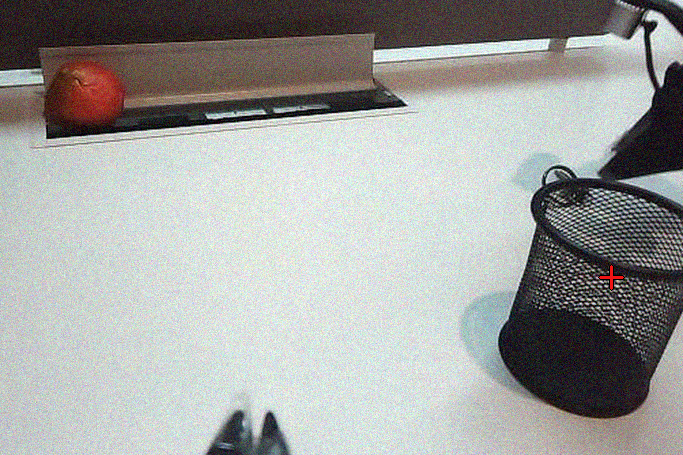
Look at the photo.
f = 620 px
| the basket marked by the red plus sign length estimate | 127 mm |
